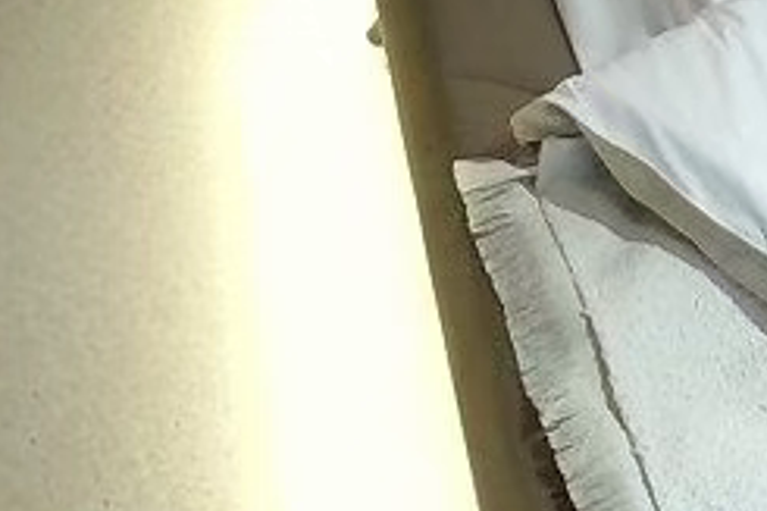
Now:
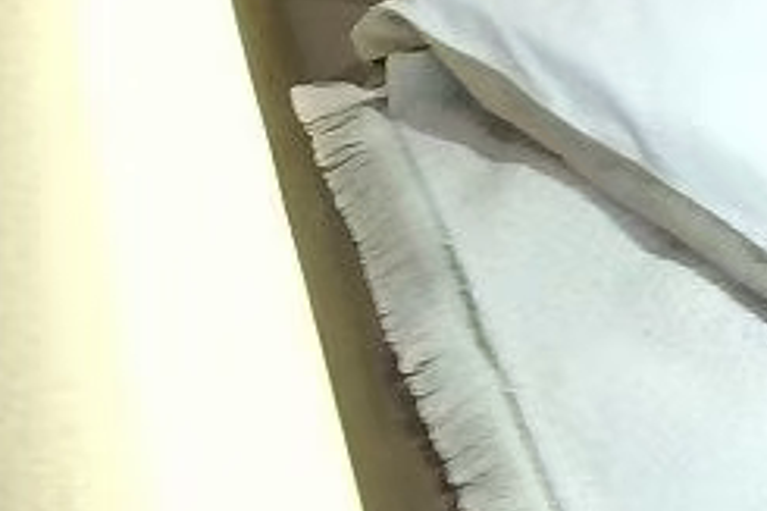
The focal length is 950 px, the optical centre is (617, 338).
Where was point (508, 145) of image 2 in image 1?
[642, 227]
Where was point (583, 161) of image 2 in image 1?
[713, 247]
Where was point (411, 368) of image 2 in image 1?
[549, 423]
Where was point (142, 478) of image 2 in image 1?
[283, 499]
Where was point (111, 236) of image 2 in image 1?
[268, 277]
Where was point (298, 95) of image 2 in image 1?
[459, 168]
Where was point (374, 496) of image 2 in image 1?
out of view
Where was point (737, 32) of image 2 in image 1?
out of view
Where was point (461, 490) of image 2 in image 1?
out of view
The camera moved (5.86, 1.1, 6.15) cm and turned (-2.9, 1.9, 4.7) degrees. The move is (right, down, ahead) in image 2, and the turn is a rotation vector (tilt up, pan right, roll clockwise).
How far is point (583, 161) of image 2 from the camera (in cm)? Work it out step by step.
Match in image 1: (713, 247)
Lens distortion: small
With the camera's turn undone = (713, 247) rotated by (2.9, -1.9, -4.7) degrees = (672, 192)
Shift in x = 672 − 583 = 89 px
Pixels from centre = 672 − 617 = 55 px
Depth = (focal length × move right − pixels from centre × move ahead) / shift = (950 × 5.86 − 55 × 6.15) / 89 = (5567 − 338.25) / 89 = 5228.75 / 89 = 58.8 cm
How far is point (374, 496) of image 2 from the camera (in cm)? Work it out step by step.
Match in image 1: out of view, so can't triangulate
Depth ≈ 56.5 cm
